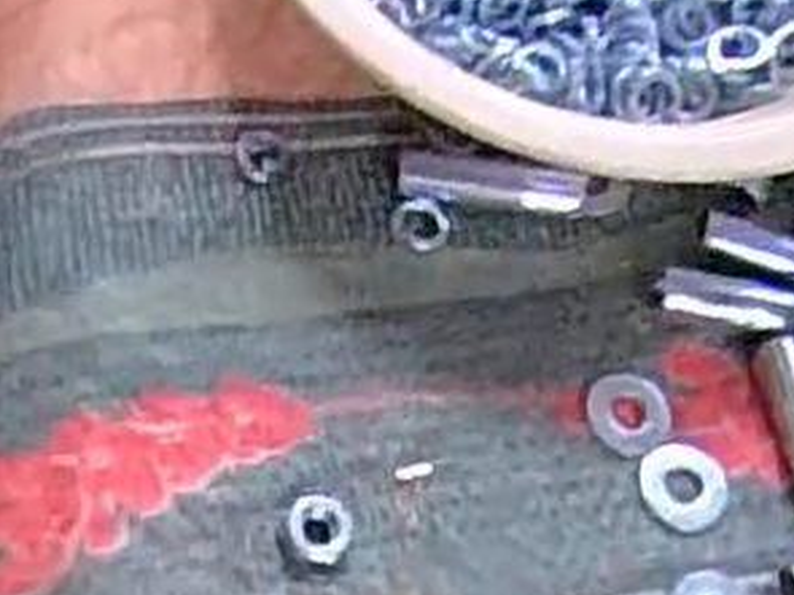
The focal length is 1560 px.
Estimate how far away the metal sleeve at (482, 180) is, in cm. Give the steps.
Opposite edges: (396, 174), (589, 194)
Real size ≈ 4.4 cm
Apparent size = √((589 − 396)² + (194 − 174)²) = 194 px
Distance from the camera = focal length × real size / apparent size = 1560 × 4.4 / 194 = 35.4 cm
